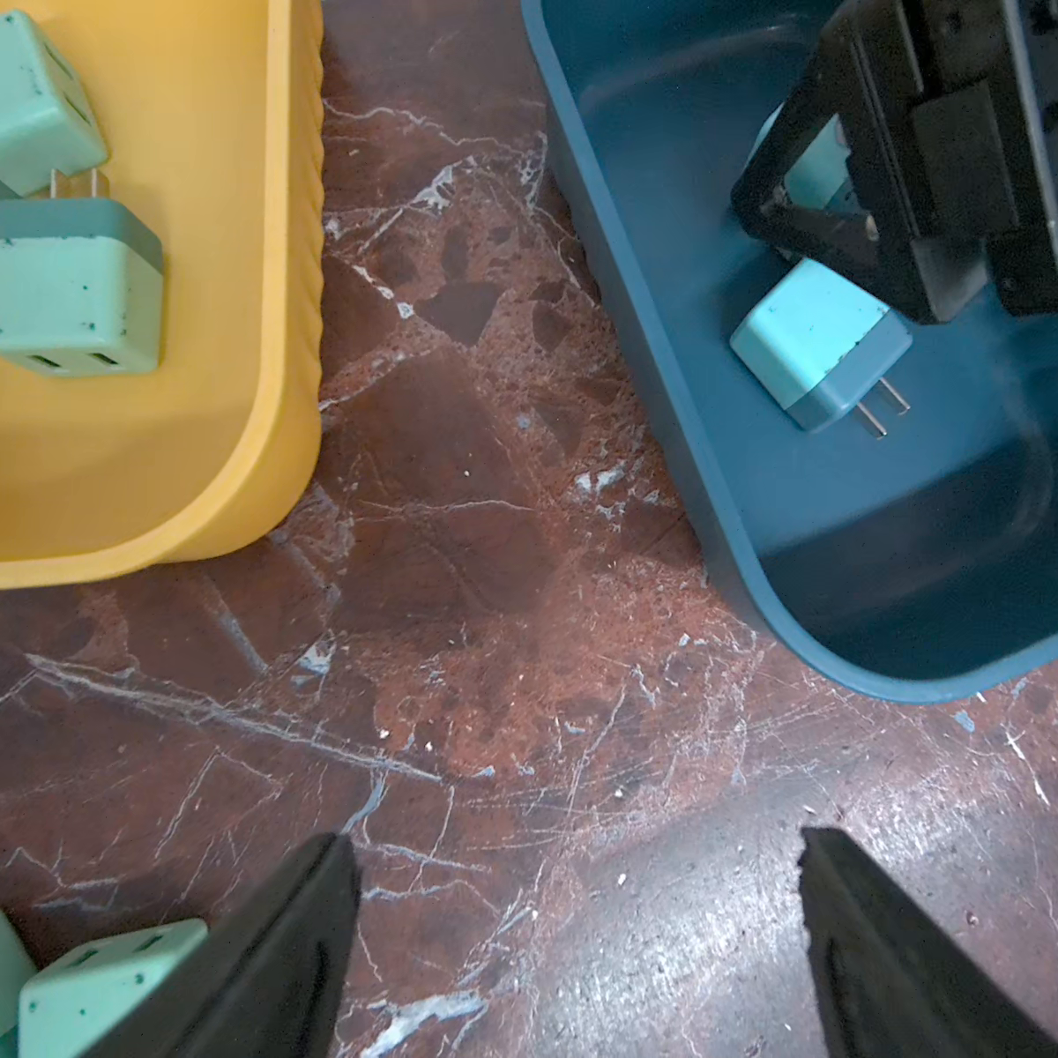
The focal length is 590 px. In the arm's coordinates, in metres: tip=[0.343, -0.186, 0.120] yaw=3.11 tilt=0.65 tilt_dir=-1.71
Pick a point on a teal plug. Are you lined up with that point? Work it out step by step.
Teal plug: at (76, 273)
Spot straight below the gripper: (547, 743)
Offset right in the image ≈ -0.146 m
Offset up in the image ≈ 0.135 m
Image right, in the arm's axes = (cos(yaw), sin(yaw)) = (cos(3.11), sin(3.11)) = (-1.000, 0.032)
Image up, in the arm's axes = (-sin(yaw), cos(yaw)) = (-0.032, -1.000)
Move = offset right · image right + offset up · image up = -0.146 · (-1.000, 0.032) + 0.135 · (-0.032, -1.000) = (0.142, -0.140) m
New position = tip + move = (0.343, -0.186) + (0.142, -0.140) = (0.485, -0.326) m
Distance to move = √(0.142² + (-0.140)²) = 0.199 m
Lined up (within 0.02 m)? 0.199 ≥ 0.02, so no
